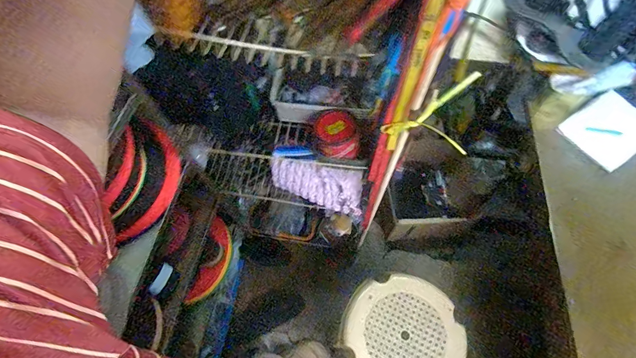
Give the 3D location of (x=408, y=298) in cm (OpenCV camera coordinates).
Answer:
(24.3, 32.4, 87.0)

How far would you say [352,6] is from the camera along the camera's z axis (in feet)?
1.63

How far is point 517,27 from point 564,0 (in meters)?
0.14

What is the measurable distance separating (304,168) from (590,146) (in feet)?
2.34

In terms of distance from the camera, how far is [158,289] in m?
0.76

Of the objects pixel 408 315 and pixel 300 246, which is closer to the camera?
pixel 408 315

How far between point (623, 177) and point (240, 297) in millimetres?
1123

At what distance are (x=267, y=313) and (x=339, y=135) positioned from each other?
0.76m

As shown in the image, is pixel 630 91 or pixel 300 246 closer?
pixel 630 91

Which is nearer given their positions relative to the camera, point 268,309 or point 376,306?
point 376,306

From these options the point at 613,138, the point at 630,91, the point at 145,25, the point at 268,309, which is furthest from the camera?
the point at 268,309

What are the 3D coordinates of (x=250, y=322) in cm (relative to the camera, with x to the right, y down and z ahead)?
(-24.1, 51.1, 114.9)

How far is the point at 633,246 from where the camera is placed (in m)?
0.68

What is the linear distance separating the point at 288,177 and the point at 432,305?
534mm

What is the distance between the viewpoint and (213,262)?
936 mm

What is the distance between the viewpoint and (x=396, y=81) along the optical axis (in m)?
0.52

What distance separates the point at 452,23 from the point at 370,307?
0.70 metres

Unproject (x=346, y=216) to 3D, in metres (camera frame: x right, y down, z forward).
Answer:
(0.086, 0.114, 0.979)

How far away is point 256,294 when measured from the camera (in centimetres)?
116.8

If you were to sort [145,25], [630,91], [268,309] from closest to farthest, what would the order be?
[145,25] < [630,91] < [268,309]

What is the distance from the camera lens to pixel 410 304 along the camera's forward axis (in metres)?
0.86

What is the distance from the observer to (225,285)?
110.7 centimetres

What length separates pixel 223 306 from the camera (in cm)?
109.7
